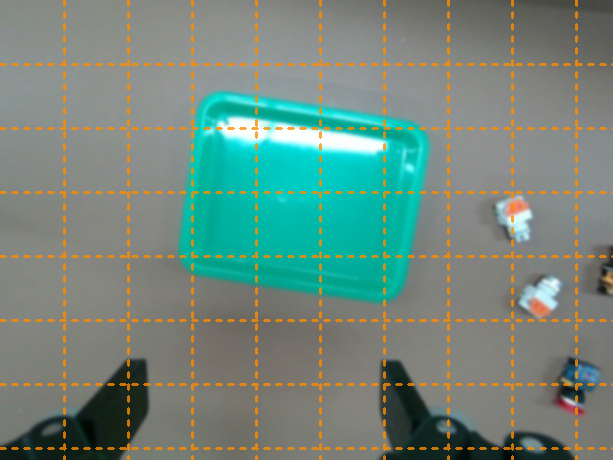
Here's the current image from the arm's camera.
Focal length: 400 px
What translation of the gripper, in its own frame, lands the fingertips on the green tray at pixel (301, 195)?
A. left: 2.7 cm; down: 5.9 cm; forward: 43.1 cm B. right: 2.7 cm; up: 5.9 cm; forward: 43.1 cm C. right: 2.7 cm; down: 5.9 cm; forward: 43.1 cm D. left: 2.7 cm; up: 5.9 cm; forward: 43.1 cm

B

